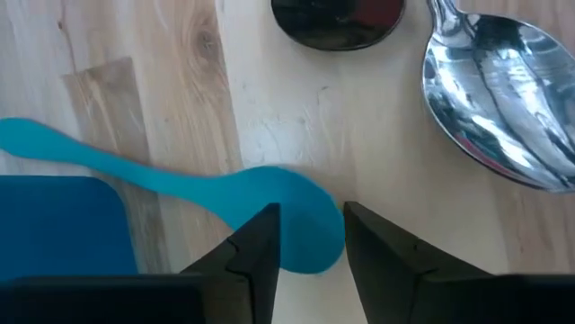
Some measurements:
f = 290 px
If some code reports x(the teal spoon at pixel (234, 194)) < x(the silver spoon at pixel (498, 81)) for this photo, which way across the image, left or right, does its x-axis run?
a. right
b. left
Answer: a. right
If the silver spoon at pixel (498, 81) tows the teal spoon at pixel (234, 194) behind it, which way is the pair heading in the image, right or left?
a. right
b. left
Answer: a. right
At a constant speed, which of the silver spoon at pixel (498, 81) or the teal spoon at pixel (234, 194) would the camera reach sooner if heading straight for it?
a. the teal spoon
b. the silver spoon
Answer: b. the silver spoon
Comparing closeness to the camera, which of these claims is a mistake: the silver spoon at pixel (498, 81) is nearer or the teal spoon at pixel (234, 194) is nearer?
a. the silver spoon is nearer
b. the teal spoon is nearer
Answer: b. the teal spoon is nearer
Rotate this image 180 degrees: would the silver spoon at pixel (498, 81) then appear lower than the teal spoon at pixel (234, 194)?
a. no
b. yes
Answer: b. yes
